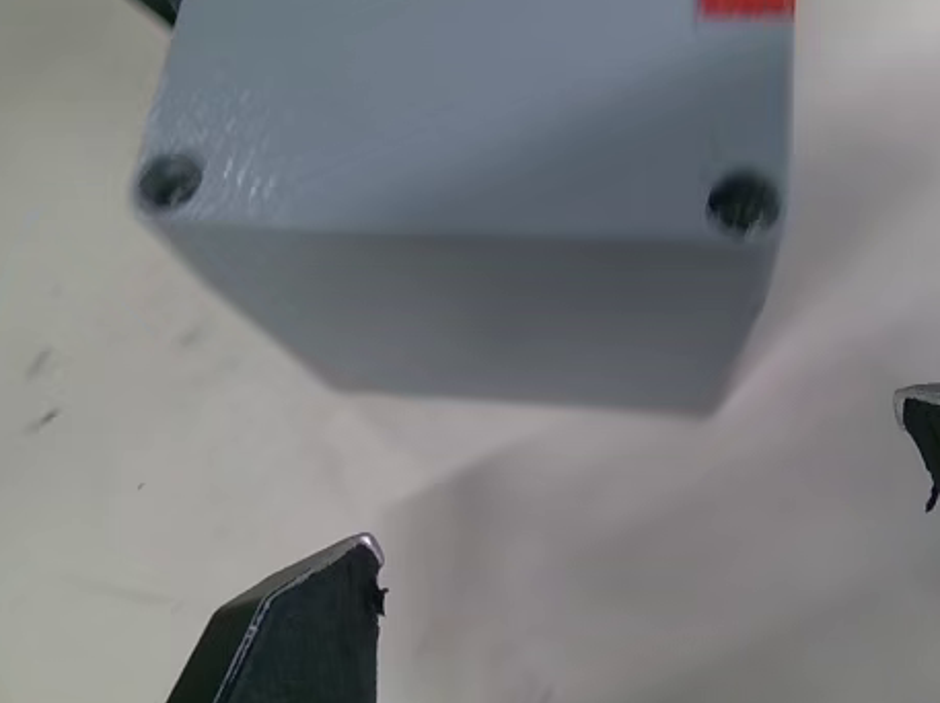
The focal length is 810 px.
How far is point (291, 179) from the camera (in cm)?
8.0
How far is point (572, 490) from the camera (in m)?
0.125
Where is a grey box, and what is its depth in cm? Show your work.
Pixel: (474, 173)
Opposite edges: (140, 155), (787, 188)
Size in the image = √((787 - 140)² + (188 - 155)²) = 648 px
True size ≈ 6.5 cm
Distance = focal length × true size / size in the image = 810 × 6.5 / 648 = 8.1 cm
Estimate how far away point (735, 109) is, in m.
0.079
